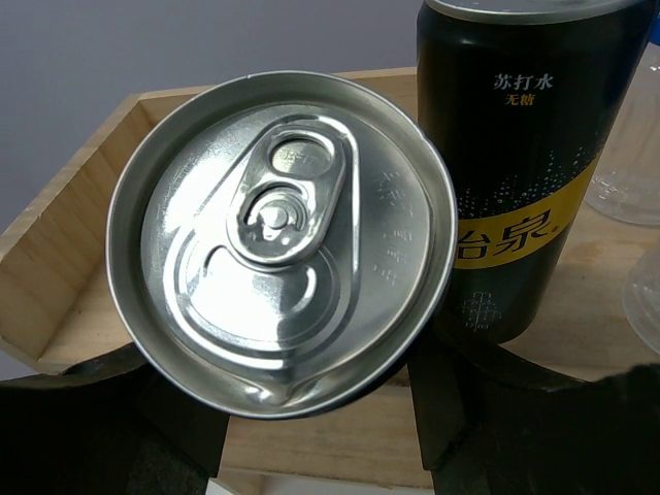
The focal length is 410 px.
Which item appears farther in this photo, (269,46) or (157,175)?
(269,46)

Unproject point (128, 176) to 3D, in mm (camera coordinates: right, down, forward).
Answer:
(-49, -16, 93)

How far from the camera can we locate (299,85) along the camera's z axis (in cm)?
9.6

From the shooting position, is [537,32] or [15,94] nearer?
[537,32]

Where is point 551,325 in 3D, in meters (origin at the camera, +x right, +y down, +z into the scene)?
(0.101, 0.038, 0.191)

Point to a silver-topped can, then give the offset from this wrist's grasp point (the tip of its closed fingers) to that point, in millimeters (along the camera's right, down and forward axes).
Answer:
[284, 237], offset (-6, -20, -66)

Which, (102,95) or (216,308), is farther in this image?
(102,95)

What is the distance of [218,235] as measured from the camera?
8.7cm

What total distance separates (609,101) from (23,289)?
272mm

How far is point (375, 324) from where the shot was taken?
82mm

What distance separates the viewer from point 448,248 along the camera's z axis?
0.281ft

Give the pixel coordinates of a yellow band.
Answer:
[526,233]

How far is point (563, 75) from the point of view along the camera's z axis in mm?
94

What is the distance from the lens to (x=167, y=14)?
0.420m

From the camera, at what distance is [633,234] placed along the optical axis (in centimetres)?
21.7

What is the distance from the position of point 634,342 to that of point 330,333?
0.551ft

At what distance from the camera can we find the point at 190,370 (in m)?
0.073

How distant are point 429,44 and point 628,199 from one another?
0.571 feet

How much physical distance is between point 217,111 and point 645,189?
217mm
